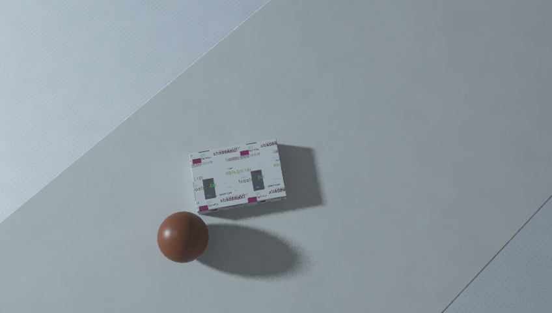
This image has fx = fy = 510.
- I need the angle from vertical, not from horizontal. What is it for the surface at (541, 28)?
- 90°.
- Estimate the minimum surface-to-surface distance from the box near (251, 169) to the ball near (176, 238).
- 6 mm.
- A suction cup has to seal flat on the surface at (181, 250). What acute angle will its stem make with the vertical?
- 39°.
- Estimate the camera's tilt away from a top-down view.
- 15°.
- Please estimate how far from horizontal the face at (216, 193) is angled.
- 0°.
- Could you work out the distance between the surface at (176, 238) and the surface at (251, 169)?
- 141 mm.
